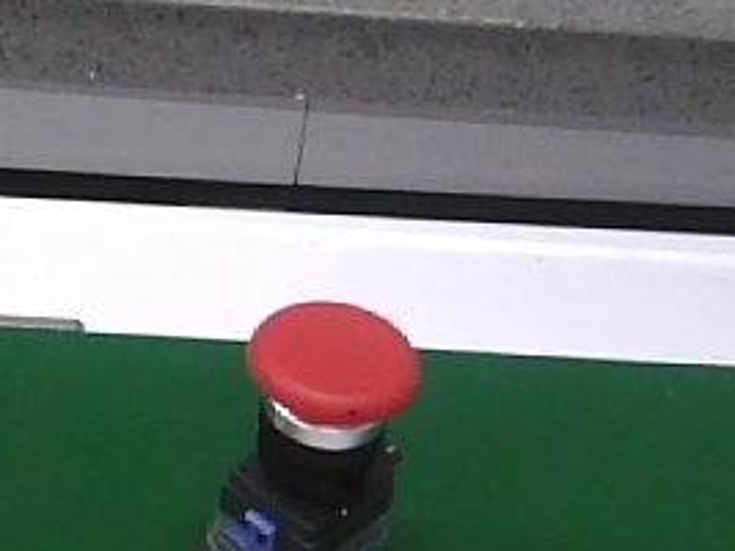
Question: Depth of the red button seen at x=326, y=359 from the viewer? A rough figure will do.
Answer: 0.29 metres.

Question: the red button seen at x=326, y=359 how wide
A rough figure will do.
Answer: 0.04 metres.

